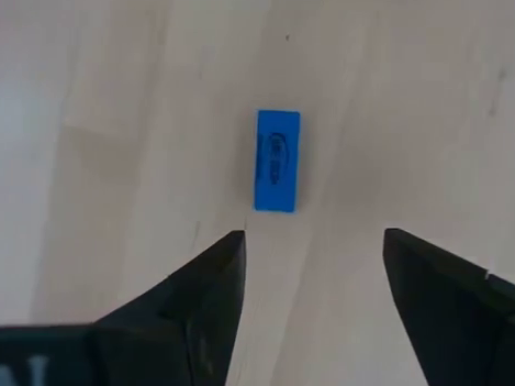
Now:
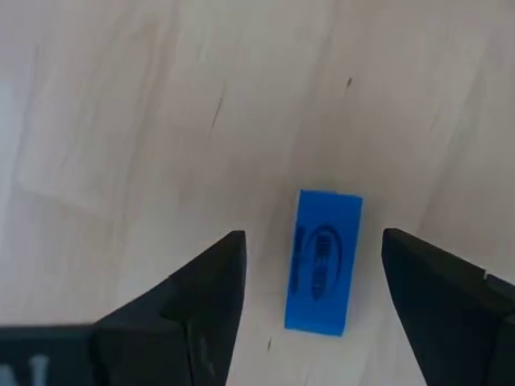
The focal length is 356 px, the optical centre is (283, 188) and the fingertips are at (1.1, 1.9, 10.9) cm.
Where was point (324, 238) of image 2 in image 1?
[276, 141]
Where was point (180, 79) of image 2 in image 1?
[175, 39]
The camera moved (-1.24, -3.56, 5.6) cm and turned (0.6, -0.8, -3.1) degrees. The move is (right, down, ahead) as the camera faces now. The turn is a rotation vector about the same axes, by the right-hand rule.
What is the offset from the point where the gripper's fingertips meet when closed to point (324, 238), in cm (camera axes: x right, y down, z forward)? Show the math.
In image 1: (276, 141)
Lens distortion: small
Without the rotation = (276, 141) rotated by (-0.6, 0.8, 3.1) degrees = (283, 145)
Parallax in y = 145 - 238 = -93 px
Pixels from centre = 145 - 188 = -43 px
Depth = (focal length * move down - pixels from centre * move ahead) / parallax = (356 * (-3.56) - (-43) * 5.6) / (-93) = (-1267.36 - (-240.8)) / (-93) = -1026.56 / (-93) = 11.0 cm
Right of the camera = (x - centre x) * depth / focal length = (324 - 283) * 11.0 / 356 = 1.3 cm
Down from the camera = (y - centre y) * depth / focal length = (238 - 188) * 11.0 / 356 = 1.5 cm
From the fingertips = (right, down, depth) - fingertips = (1.3, 1.5, 11.0) - (1.1, 1.9, 10.9) = (0.2, -0.4, 0.1) cm
Would the fingertips close on that exact spot? yes
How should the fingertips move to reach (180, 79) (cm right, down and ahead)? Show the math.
In image 1: (175, 39)
Lens distortion: small
Without the rotation = (175, 39) rotated by (-0.6, 0.8, 3.1) degrees = (189, 39)
Parallax in y = 39 - 79 = -40 px
Pixels from centre = 39 - 188 = -149 px
Depth = (focal length * move down - pixels from centre * move ahead) / parallax = (356 * (-3.56) - (-149) * 5.6) / (-40) = (-1267.36 - (-834.4)) / (-40) = -432.96 / (-40) = 10.8 cm
Right of the camera = (x - centre x) * depth / focal length = (180 - 283) * 10.8 / 356 = -3.1 cm
Down from the camera = (y - centre y) * depth / focal length = (79 - 188) * 10.8 / 356 = -3.3 cm
From the fingertips = (right, down, depth) - fingertips = (-3.1, -3.3, 10.8) - (1.1, 1.9, 10.9) = (-4.2, -5.2, -0.1) cm
Would the fingertips close on that exact spot? no
